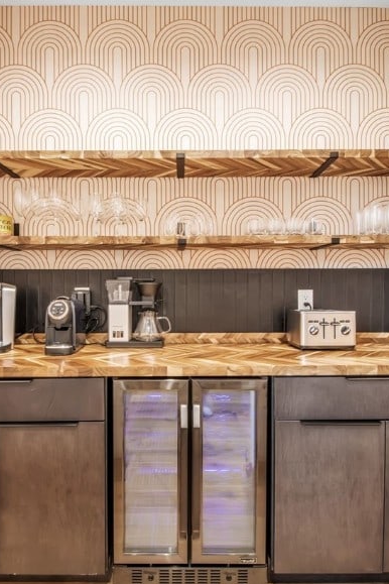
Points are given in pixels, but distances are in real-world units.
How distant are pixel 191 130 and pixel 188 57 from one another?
41cm

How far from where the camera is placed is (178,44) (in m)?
2.51

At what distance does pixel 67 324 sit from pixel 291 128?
65.8 inches

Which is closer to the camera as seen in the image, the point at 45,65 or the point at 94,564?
the point at 94,564

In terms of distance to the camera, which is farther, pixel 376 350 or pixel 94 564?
pixel 376 350

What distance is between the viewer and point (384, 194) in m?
2.56

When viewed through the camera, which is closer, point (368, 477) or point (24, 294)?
point (368, 477)

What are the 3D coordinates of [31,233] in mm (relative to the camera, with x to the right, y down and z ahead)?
(-942, -337, 2492)

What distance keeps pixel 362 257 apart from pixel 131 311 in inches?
53.8

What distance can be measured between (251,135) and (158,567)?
2236 millimetres

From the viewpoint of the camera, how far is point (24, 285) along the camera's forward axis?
8.05ft

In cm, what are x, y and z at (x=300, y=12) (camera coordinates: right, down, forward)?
(61, -160, 253)

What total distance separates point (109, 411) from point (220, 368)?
498 mm

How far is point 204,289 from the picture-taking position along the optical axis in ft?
8.17

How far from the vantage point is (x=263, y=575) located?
182 centimetres

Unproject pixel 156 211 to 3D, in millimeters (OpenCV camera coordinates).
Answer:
(-220, -466, 2515)

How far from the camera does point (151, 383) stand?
1.79 metres

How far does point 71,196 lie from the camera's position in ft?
8.19

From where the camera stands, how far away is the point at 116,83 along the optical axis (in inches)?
98.0

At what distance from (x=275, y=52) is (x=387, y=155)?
93 cm

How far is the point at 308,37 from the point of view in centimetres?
254
